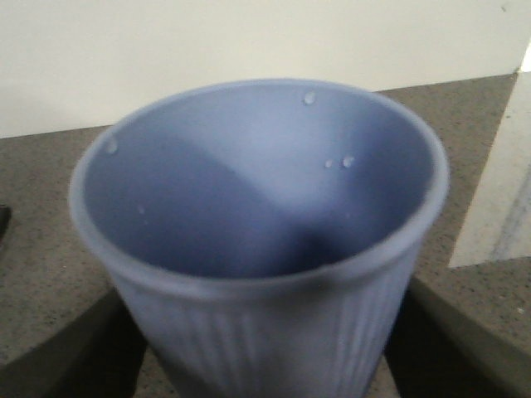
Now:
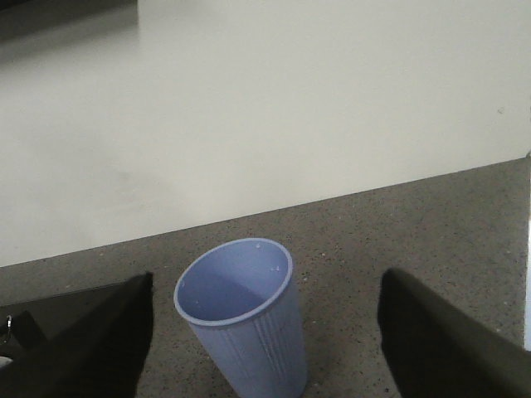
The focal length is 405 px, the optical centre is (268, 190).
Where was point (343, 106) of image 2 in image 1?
out of view
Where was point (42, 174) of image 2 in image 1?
out of view
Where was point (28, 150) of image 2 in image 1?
out of view
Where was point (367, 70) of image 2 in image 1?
out of view
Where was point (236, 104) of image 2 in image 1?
out of view
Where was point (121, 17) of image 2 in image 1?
out of view
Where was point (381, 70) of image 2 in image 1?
out of view
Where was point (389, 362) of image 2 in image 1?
on the gripper
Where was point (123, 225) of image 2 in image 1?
out of view
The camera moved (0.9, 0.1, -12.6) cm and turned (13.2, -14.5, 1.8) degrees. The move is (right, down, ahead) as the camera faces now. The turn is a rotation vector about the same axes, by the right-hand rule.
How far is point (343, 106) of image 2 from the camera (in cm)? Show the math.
Match in image 1: out of view, so can't triangulate
Depth by eye ≈ 48.0 cm
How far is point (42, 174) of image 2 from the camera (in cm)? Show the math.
Match in image 1: out of view, so can't triangulate
Depth by eye ≈ 54.5 cm
